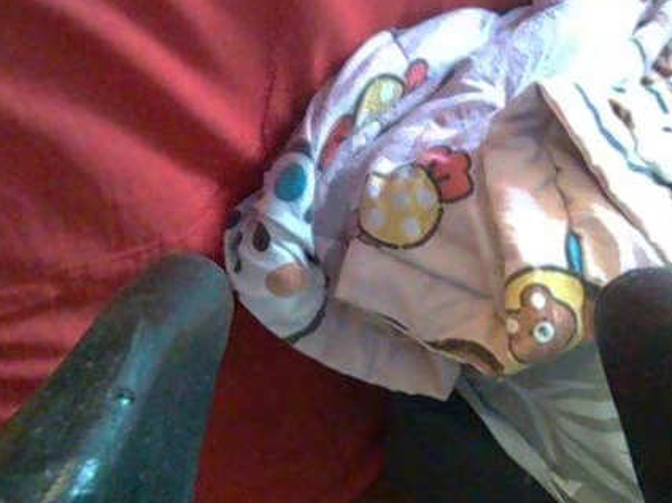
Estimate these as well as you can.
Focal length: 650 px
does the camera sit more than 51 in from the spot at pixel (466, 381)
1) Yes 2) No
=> 2
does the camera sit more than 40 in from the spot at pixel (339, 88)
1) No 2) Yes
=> 1
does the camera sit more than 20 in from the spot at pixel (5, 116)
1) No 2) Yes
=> 1
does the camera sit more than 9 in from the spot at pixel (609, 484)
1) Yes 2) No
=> 1
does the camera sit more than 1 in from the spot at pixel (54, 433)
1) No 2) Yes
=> 2
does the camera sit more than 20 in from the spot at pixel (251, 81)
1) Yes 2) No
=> 2
